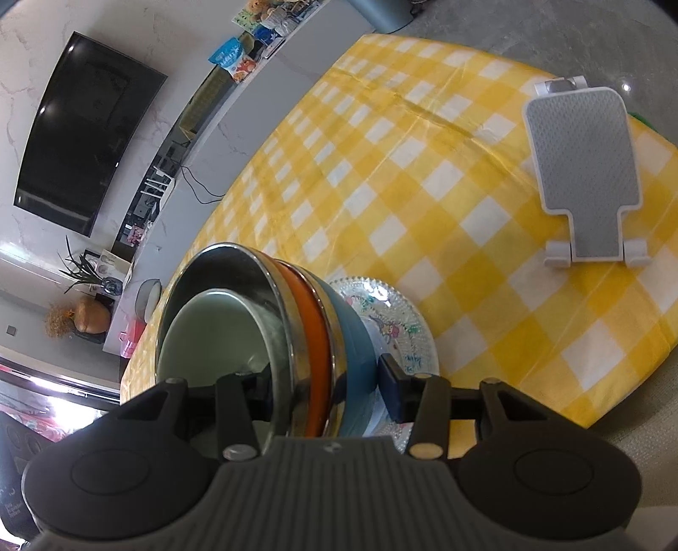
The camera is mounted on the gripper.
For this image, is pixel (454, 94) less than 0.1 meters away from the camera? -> no
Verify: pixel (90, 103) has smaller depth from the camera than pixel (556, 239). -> no
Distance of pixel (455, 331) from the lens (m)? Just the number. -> 0.192
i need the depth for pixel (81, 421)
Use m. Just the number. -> 2.176
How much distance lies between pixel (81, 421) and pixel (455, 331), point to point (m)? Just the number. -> 3.492
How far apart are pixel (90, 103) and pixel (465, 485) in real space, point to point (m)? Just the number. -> 2.070
